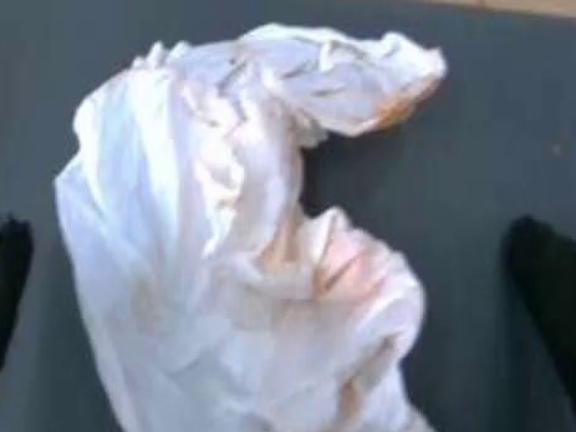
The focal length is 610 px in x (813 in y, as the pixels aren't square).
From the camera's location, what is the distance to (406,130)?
130 millimetres

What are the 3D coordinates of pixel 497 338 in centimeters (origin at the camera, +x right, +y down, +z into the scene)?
(3.8, 1.7, 11.8)

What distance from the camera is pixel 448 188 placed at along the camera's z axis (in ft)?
0.410

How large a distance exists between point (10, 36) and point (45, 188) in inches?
1.21

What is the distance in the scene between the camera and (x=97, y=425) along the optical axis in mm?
110

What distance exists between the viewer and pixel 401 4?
0.139 meters

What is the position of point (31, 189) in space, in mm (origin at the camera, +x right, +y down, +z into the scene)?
(-54, -4, 123)

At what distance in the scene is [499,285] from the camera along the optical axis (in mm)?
121

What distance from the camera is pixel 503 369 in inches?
4.60

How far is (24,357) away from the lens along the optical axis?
0.113 m

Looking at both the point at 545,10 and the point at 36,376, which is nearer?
the point at 36,376

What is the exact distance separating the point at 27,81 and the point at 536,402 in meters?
0.114

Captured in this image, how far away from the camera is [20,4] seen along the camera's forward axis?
5.35 inches

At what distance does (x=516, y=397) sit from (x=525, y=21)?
61mm

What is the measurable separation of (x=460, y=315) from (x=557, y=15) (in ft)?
0.183

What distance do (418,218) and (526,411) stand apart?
1.29 inches

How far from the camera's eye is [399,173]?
0.415 feet

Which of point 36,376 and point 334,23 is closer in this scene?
point 36,376

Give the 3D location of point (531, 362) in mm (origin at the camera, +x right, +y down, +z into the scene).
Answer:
(45, 21, 118)

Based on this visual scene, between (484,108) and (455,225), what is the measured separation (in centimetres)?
2.1
